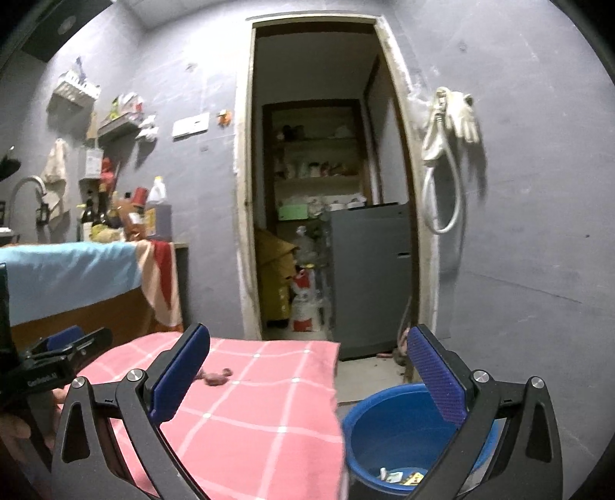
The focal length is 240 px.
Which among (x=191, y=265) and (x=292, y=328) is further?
(x=292, y=328)

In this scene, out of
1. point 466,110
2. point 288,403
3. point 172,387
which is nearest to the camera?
point 172,387

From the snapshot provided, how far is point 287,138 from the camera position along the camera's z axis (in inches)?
81.85

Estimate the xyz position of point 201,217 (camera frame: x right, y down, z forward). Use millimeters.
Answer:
(-405, -151, 846)

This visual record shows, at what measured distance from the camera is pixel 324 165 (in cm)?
209.4

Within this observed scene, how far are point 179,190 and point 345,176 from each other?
5.231ft

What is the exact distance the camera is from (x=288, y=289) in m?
1.83

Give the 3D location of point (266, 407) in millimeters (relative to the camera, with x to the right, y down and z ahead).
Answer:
(-53, 205, 272)

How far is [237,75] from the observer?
31.41 inches

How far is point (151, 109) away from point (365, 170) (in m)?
1.77

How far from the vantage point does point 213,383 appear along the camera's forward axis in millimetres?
332

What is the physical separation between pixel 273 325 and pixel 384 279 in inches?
41.47

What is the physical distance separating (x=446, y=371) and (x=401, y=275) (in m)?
1.25

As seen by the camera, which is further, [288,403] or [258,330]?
[258,330]

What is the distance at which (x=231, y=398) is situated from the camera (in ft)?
0.97

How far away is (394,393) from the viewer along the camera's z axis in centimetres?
39.5

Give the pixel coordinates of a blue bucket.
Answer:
(388, 427)

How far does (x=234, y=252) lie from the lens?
858 mm
